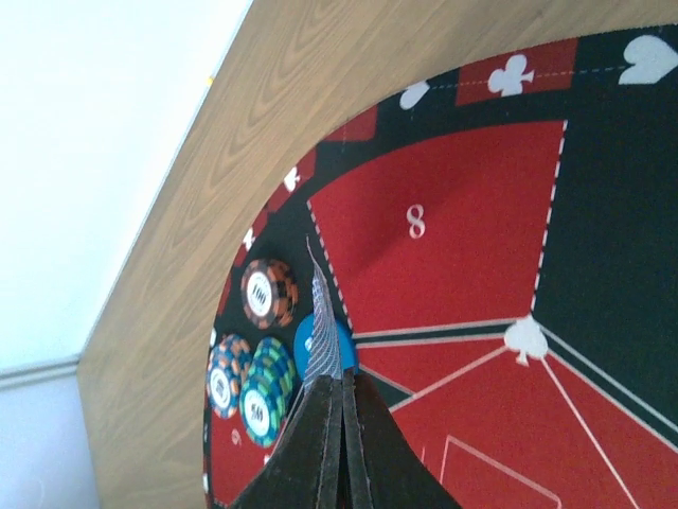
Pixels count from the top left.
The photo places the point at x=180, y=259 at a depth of 36.8 cm.
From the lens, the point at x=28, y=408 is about 68.4 cm away.
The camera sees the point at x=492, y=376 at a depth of 15.8 cm.
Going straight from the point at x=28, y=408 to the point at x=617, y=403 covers 85.0 cm.
